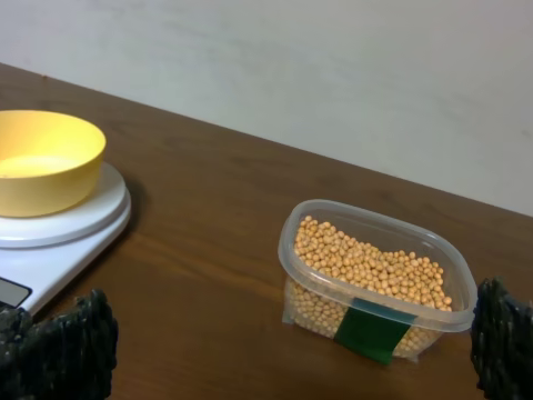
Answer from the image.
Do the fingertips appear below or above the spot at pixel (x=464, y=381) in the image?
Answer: Above
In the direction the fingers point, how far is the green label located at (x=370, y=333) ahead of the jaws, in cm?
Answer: 13.7
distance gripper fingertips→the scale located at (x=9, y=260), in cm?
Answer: 26.8
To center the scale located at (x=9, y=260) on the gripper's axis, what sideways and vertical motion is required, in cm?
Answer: left: 20.7 / down: 8.2
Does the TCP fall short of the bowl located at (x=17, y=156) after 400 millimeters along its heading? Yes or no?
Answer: No
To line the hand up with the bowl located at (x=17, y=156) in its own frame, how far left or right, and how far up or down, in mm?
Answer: left: 251 / down: 31
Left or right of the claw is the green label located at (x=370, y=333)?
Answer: right
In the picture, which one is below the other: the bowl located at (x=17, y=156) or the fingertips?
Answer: The fingertips
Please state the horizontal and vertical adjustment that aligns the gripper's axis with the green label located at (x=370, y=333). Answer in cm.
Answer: right: 6.3 / down: 13.8
